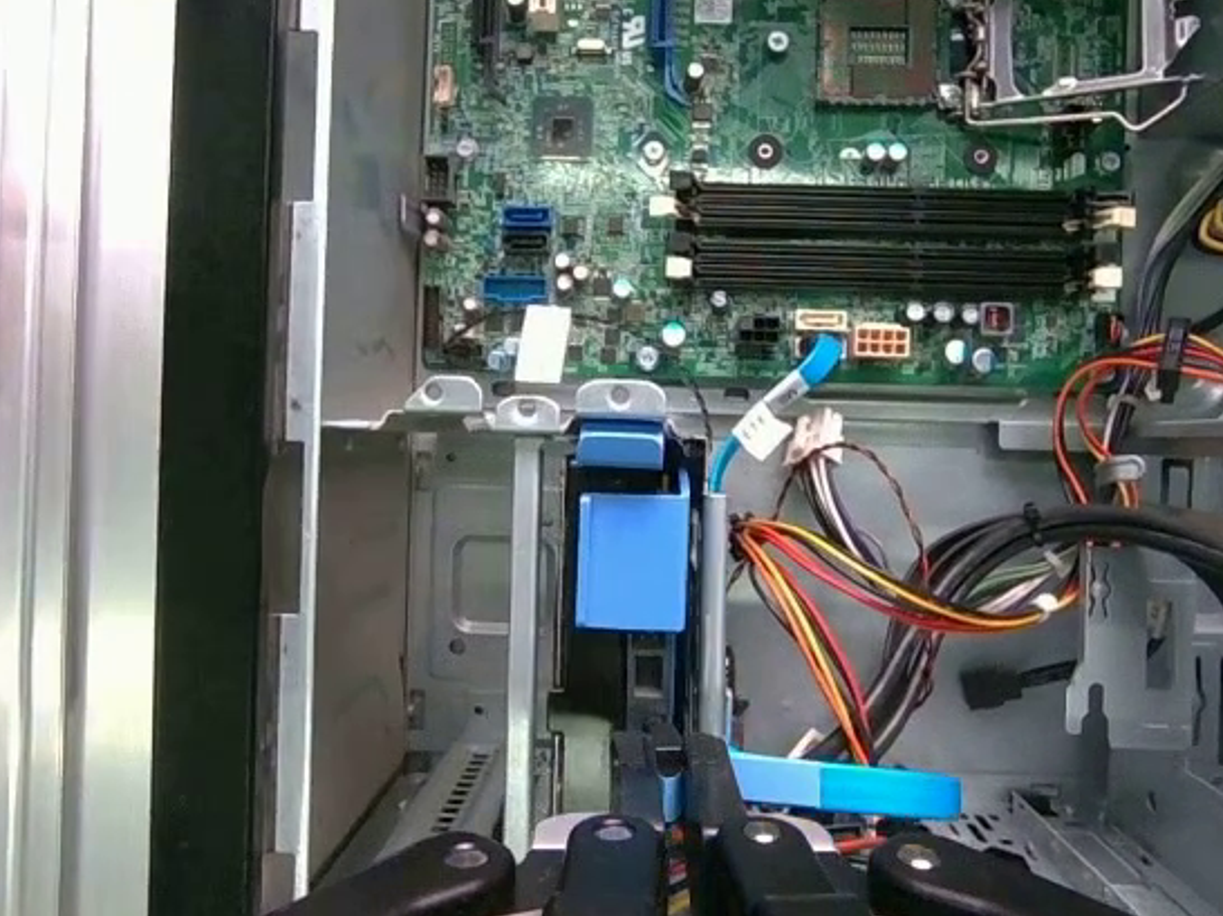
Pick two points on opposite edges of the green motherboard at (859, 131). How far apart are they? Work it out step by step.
True size: about 24.2 cm
Opposite edges: (427, 122), (1124, 137)
Size in pixels = sqrt((1124 - 427)^2 + (137 - 122)^2) = 697 px
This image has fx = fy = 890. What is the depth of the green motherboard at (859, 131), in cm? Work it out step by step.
Depth = focal length * true size / size in pixels = 890 * 24.2 / 697 = 30.9 cm
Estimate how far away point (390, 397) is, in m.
0.293
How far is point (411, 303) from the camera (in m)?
0.311
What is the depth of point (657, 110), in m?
0.311
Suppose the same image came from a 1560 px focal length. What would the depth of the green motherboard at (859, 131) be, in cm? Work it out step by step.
Depth = focal length * true size / size in pixels = 1560 * 24.2 / 697 = 54.2 cm
